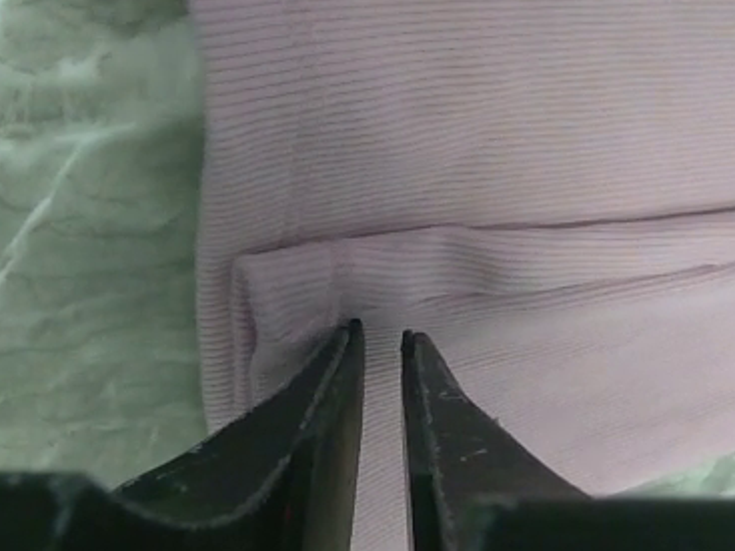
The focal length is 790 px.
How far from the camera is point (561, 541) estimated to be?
32mm

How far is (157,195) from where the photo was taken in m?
0.130

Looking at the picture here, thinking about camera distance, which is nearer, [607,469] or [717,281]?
[717,281]

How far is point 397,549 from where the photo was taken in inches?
7.91

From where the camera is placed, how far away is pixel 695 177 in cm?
17.0

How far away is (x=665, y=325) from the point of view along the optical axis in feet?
0.628

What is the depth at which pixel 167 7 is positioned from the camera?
11.4 cm

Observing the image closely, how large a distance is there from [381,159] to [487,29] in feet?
0.095

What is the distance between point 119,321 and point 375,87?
0.061 meters

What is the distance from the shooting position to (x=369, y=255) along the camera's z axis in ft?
0.484

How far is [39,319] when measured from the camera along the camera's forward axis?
0.444 feet

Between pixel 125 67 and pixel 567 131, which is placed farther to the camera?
pixel 567 131

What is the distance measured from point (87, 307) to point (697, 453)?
0.601 ft

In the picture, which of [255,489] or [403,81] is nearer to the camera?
[255,489]

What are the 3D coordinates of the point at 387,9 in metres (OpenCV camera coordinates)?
(0.003, -0.043, 0.124)

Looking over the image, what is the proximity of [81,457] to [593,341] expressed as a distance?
0.115 m

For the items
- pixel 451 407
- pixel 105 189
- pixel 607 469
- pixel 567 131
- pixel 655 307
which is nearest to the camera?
pixel 451 407

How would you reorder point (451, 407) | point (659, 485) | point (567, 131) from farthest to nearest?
point (659, 485) > point (567, 131) > point (451, 407)

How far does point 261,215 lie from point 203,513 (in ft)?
0.252

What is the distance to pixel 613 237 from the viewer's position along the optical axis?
0.167 meters

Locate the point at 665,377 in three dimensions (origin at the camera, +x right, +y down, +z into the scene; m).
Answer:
(0.079, 0.027, 0.205)

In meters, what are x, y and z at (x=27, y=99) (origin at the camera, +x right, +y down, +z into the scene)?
(-0.049, -0.025, 0.115)
